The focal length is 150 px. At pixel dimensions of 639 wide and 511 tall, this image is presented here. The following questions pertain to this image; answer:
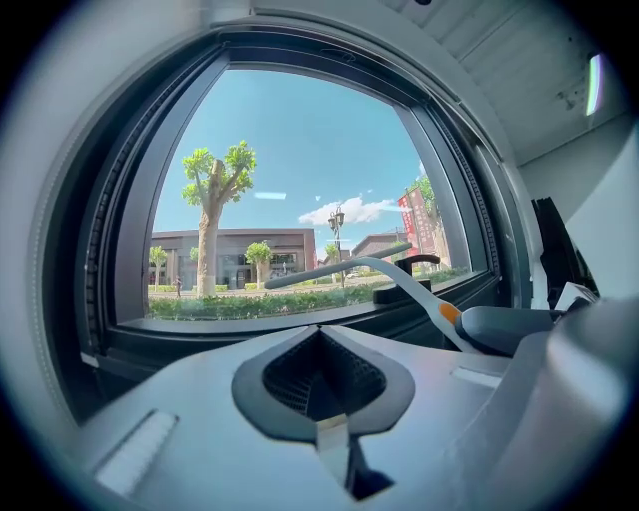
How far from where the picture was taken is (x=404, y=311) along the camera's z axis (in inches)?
6.42

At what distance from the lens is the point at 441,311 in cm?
9.4

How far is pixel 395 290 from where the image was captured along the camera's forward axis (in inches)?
7.26

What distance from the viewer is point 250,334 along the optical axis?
0.14 metres

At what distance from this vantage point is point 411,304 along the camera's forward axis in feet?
0.56

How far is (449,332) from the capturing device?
83mm

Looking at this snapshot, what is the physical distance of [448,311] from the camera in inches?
3.68

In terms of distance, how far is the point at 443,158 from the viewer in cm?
38.5
